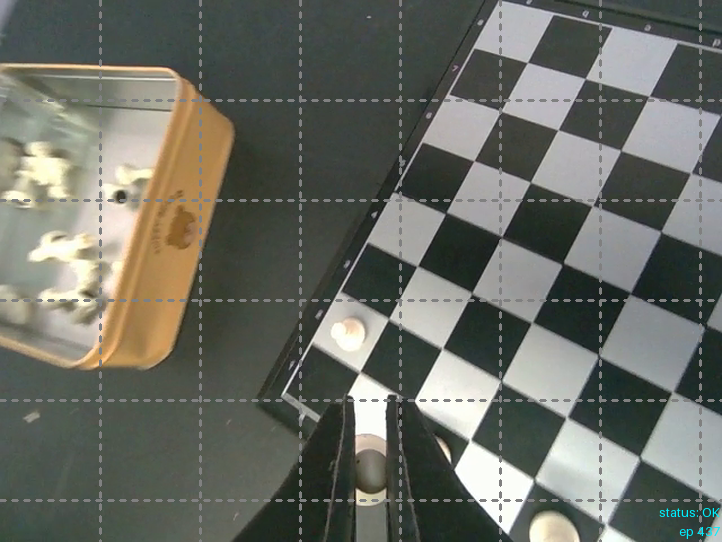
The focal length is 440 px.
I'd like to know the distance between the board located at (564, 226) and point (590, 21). Close to 5 inches.
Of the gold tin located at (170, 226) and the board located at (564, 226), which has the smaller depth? Going with the board.
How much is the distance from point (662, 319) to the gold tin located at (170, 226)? Roughly 10 inches in a straight line.
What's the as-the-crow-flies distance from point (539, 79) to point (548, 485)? Around 8 inches, point to point.
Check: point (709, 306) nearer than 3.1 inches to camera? No.
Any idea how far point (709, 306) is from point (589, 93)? Roughly 5 inches.
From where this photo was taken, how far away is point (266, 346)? Roughly 10 inches from the viewpoint.
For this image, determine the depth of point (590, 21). Approximately 9 inches.
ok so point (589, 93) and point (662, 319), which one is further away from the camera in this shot The more distant is point (589, 93).
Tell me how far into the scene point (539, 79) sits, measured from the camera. 9 inches.
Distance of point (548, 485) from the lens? It's about 8 inches away.
